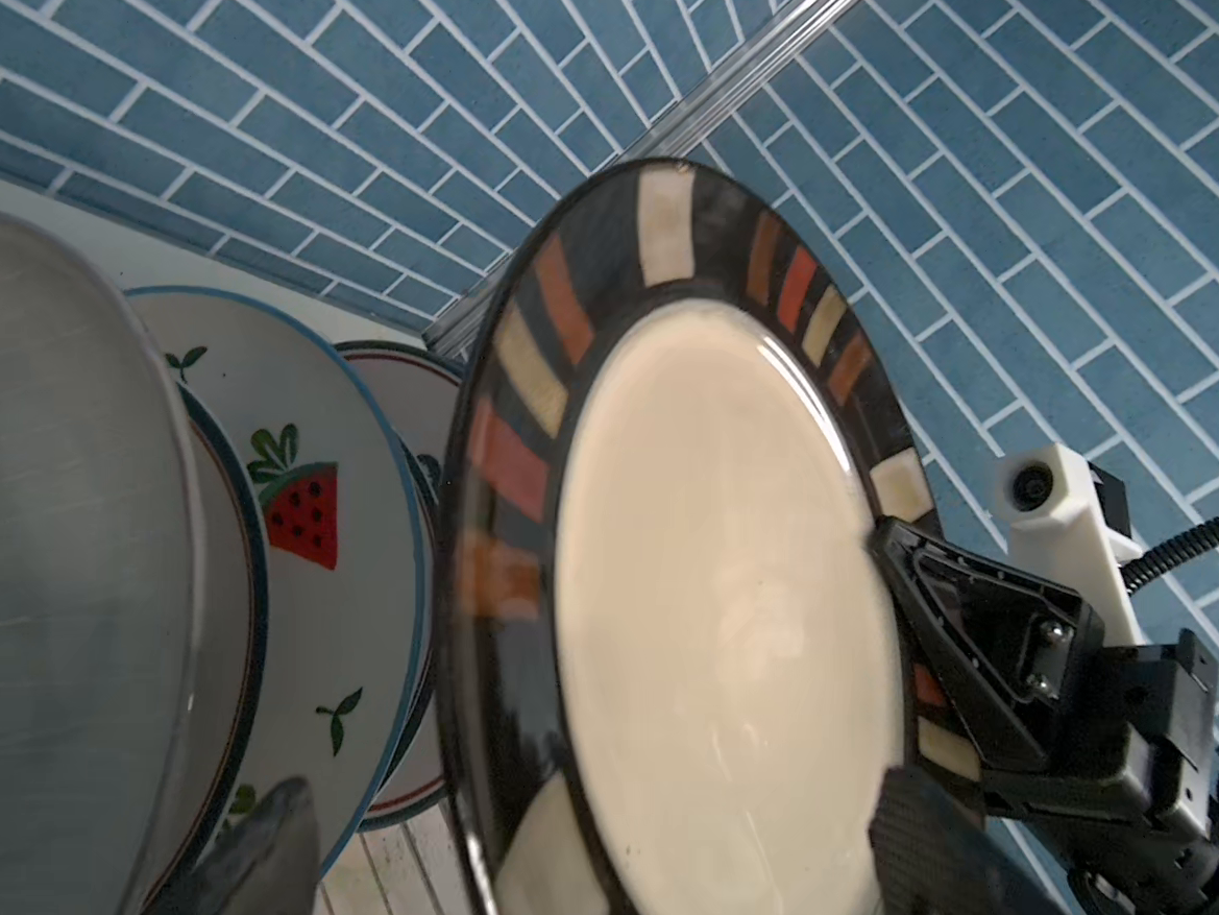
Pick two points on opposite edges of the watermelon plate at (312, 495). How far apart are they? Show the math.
True span: about 16.0 cm
Opposite edges: (256, 302), (355, 826)
Apparent span = sqrt((355 - 256)^2 + (826 - 302)^2) = 533 px
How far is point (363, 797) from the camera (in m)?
0.202
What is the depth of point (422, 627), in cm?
21.6
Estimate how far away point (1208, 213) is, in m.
0.579
